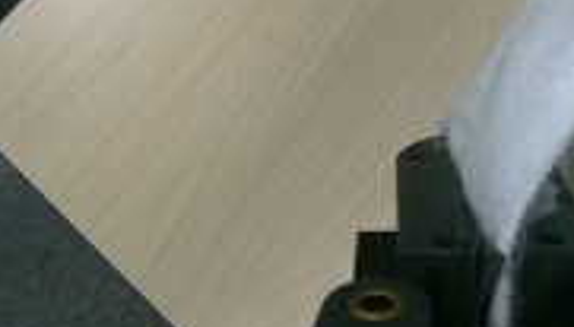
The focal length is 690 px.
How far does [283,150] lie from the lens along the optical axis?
18.59 inches

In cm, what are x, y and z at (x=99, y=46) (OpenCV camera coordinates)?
(-13.8, -9.0, 55.3)

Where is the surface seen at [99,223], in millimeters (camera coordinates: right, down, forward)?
(-124, 41, 502)

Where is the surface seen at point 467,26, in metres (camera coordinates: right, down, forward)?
(0.123, -0.093, 0.453)

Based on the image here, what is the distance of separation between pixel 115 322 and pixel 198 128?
750mm

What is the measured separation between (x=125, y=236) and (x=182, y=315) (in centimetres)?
7.1

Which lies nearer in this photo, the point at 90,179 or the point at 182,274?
the point at 182,274

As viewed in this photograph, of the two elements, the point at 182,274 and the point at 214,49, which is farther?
the point at 214,49

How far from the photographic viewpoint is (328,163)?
0.458m

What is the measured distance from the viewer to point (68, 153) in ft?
1.738

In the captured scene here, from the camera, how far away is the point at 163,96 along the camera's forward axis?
0.519 metres

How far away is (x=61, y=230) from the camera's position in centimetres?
125.6

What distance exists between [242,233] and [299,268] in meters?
0.047

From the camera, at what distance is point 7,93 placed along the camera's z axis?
56.6 centimetres

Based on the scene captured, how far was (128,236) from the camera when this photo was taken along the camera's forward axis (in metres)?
0.492

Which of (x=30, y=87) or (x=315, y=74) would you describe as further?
(x=30, y=87)

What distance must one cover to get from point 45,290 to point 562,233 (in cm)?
123.6

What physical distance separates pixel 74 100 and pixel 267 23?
0.155 meters

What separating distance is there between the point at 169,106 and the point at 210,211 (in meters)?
0.088

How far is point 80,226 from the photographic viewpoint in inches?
19.96

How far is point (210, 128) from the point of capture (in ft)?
1.630
